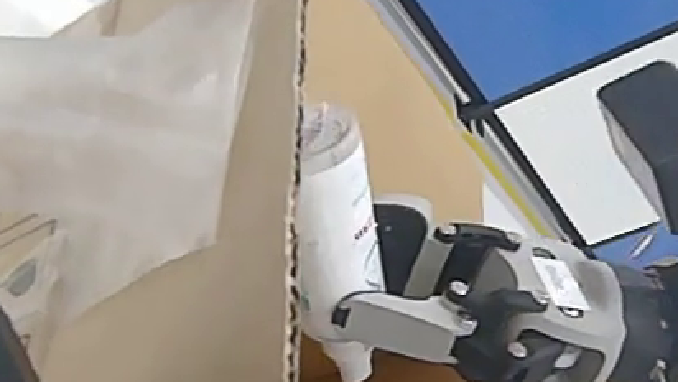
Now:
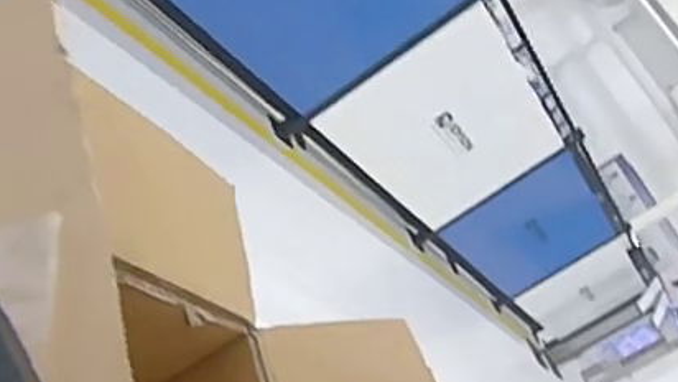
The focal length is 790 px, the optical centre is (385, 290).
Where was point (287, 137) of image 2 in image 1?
[468, 121]
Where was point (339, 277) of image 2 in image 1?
hidden
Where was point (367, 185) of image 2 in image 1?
[536, 187]
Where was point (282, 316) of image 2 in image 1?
hidden
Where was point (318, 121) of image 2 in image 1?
[502, 111]
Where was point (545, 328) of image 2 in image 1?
hidden
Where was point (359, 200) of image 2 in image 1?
[520, 199]
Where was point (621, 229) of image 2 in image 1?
out of view
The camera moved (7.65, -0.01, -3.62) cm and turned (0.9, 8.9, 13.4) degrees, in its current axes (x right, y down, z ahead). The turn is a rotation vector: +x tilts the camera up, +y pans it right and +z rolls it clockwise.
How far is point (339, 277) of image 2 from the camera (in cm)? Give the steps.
In image 1: hidden, so can't triangulate
Estimated depth ≈ 326.8 cm
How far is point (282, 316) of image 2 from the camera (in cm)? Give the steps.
In image 1: hidden, so can't triangulate
Estimated depth ≈ 261.0 cm
